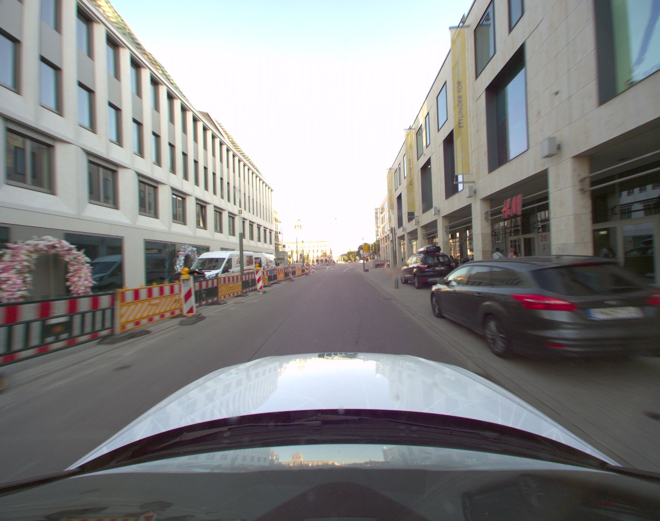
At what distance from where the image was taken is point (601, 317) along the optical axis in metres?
2.92

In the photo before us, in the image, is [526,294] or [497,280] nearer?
[526,294]

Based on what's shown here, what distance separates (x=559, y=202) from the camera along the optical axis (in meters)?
7.92

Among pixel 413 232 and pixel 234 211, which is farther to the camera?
pixel 413 232

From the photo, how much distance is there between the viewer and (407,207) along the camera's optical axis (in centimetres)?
2292

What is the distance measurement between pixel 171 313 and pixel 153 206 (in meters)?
11.1

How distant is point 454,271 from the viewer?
5.55m

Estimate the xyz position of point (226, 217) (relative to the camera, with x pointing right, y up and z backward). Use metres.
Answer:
(-10.08, 3.84, -23.04)

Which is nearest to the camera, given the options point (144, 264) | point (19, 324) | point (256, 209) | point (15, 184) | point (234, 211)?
point (19, 324)

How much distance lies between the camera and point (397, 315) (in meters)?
7.16

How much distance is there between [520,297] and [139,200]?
56.0 ft

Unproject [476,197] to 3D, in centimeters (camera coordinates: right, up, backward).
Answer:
(736, 317, -1279)

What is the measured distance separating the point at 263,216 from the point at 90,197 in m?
22.7

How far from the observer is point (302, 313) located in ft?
24.4

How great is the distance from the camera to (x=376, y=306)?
8.58 metres

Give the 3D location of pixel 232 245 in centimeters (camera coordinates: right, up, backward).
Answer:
(-991, 134, -2402)

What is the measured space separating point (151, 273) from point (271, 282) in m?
8.22

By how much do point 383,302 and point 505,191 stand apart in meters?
7.68

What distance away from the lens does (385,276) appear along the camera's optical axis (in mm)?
22209

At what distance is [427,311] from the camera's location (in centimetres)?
719

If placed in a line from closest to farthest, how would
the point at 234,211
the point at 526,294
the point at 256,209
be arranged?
the point at 526,294 → the point at 234,211 → the point at 256,209

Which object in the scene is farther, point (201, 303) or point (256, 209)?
point (256, 209)

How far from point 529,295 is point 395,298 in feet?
22.1
